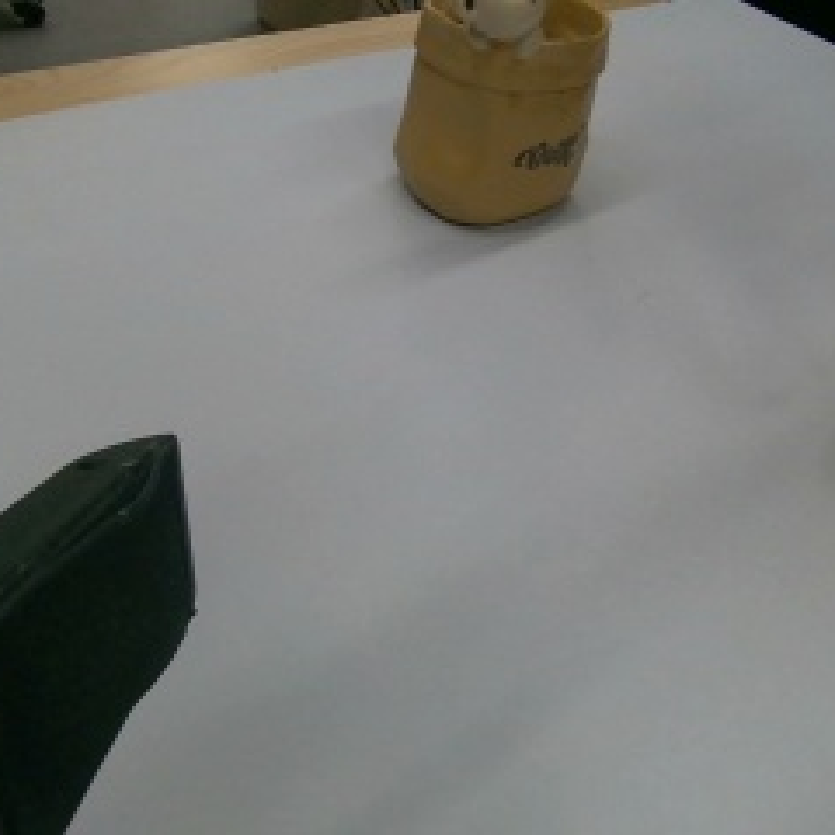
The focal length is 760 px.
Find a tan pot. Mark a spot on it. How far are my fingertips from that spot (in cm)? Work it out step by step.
Where the fingertips would meet: pixel (527, 467), depth ~ 11.4 cm
Tan pot: pixel (495, 116), depth ~ 29.3 cm
Forward = object depth - fingertip depth = 29.3 - 11.4 = 17.9 cm
Right of the fingertips ~ 0.3 cm
Down from the fingertips ~ -12.5 cm
Straight-line distance = sqrt(forward**2 + right**2 + down**2) = sqrt(17.9**2 + 0.3**2 + (-12.5)**2) = 21.8 cm
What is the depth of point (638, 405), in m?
0.264
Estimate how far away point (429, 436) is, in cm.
24.2
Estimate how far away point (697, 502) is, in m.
0.237
